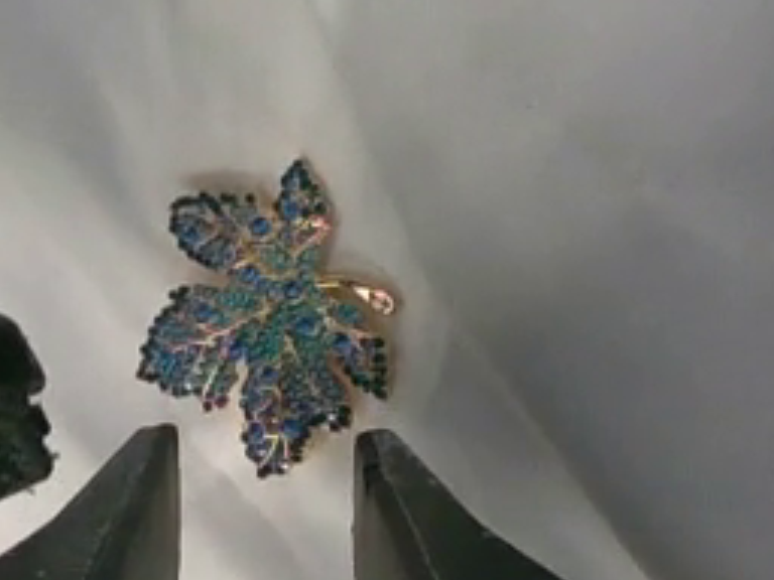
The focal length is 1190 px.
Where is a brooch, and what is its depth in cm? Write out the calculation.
Position in the image: (291, 324)
Opposite edges: (178, 199), (325, 428)
Span in pixels = √((325 - 178)² + (428 - 199)²) = 272 px
Actual span ≈ 3.8 cm
Depth = focal length × actual span / span in pixels = 1190 × 3.8 / 272 = 16.6 cm
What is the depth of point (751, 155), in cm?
11.2
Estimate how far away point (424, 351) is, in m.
0.14
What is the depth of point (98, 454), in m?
0.19
